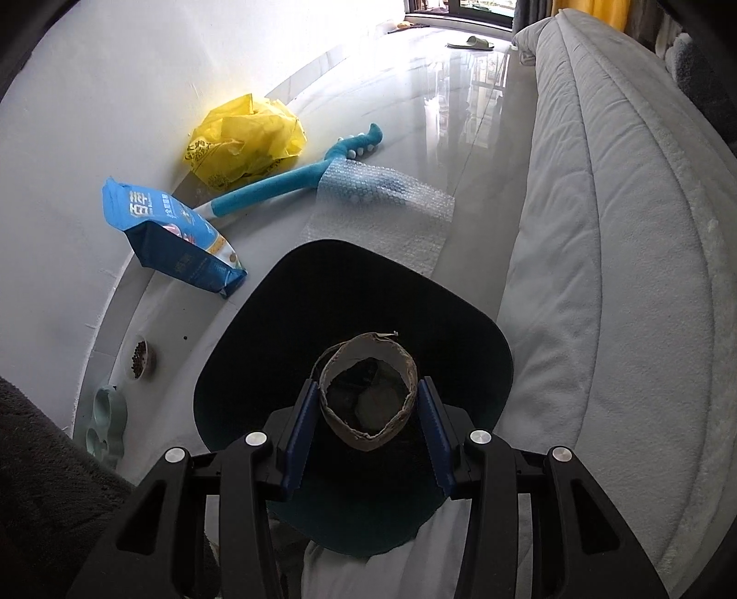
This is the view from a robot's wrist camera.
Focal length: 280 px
viewer distance to the surface at (235, 350) (centimetres) = 23
sensor-to-cardboard roll at (369, 392) distance (centimetres) = 44
